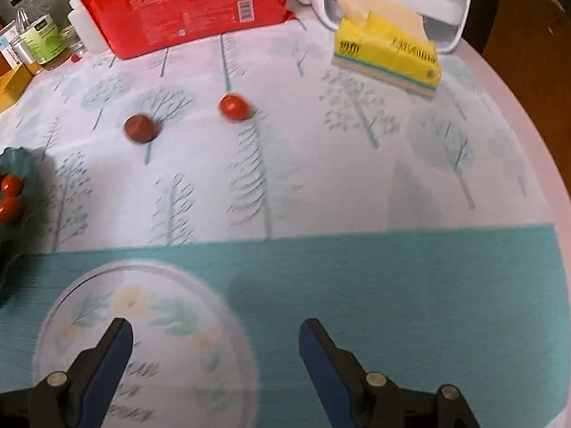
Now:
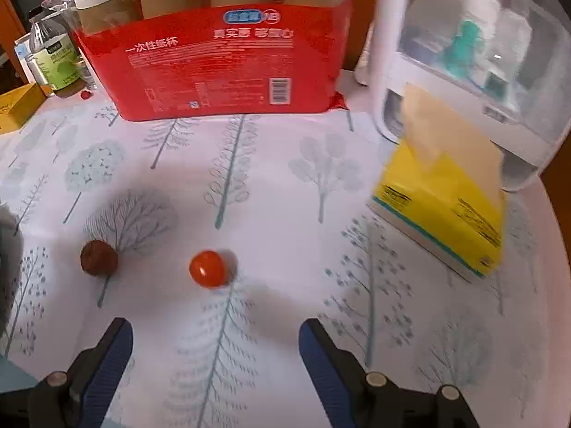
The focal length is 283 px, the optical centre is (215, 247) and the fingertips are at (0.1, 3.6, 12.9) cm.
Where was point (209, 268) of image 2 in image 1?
[236, 103]
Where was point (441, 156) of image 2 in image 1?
[370, 13]
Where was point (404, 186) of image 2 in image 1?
[352, 38]
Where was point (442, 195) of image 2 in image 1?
[380, 38]
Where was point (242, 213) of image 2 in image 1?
[244, 80]
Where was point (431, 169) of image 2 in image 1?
[366, 24]
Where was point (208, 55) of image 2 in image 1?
out of view
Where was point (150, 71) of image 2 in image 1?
[147, 10]
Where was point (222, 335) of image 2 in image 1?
[260, 146]
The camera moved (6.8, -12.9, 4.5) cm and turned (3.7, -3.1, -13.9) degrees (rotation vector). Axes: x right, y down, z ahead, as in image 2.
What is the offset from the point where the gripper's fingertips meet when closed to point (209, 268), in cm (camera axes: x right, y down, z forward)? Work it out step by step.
Same point in image 1: (236, 103)
Lens distortion: too large to triangulate
Depth ≈ 20.6 cm
Right of the camera = (x - centre x) * depth / focal length = (209 - 215) * 20.6 / 283 = -0.4 cm
Down from the camera = (y - centre y) * depth / focal length = (268 - 247) * 20.6 / 283 = 1.5 cm
From the fingertips = (right, down, depth) - fingertips = (-0.4, 1.5, 20.6) - (0.1, 3.6, 12.9) = (-0.5, -2.1, 7.7) cm
If I closed now, would that point be between the fingertips? no
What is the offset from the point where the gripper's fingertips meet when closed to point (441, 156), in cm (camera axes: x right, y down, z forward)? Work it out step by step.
Same point in image 1: (370, 13)
Lens distortion: too large to triangulate
Depth ≈ 15.8 cm
Right of the camera ≈ 17.4 cm
Down from the camera ≈ -7.1 cm
From the fingertips = (right, down, depth) - fingertips = (17.4, -7.1, 15.8) - (0.1, 3.6, 12.9) = (17.3, -10.7, 2.9) cm
If I closed now, would that point be between the fingertips? no
